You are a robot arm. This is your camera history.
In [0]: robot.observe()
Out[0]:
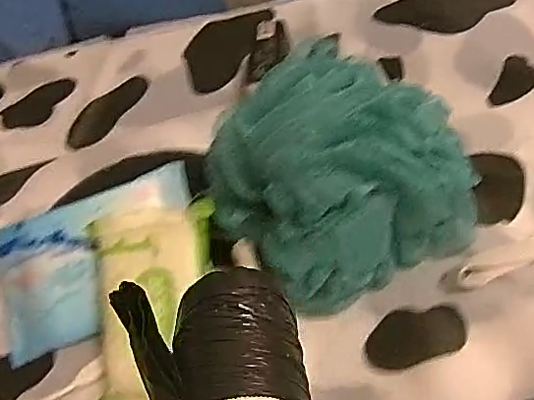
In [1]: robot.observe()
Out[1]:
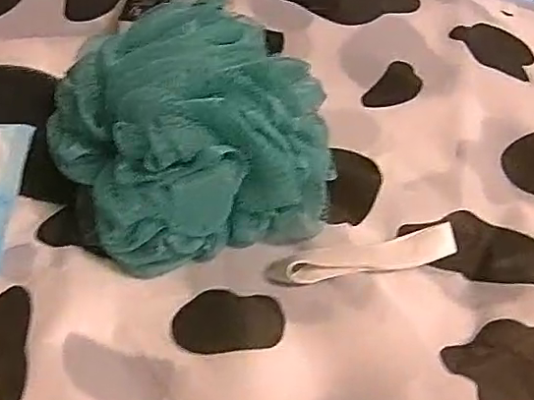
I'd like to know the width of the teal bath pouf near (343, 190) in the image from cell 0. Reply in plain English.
The estimated width of the teal bath pouf near (343, 190) in the image from cell 0 is 5.1 inches.
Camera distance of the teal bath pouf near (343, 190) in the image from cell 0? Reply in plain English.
The range from the camera to the teal bath pouf near (343, 190) in the image from cell 0 is 12.5 inches.
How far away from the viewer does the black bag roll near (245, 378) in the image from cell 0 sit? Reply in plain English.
From the lens, the black bag roll near (245, 378) in the image from cell 0 is about 5.4 inches away.
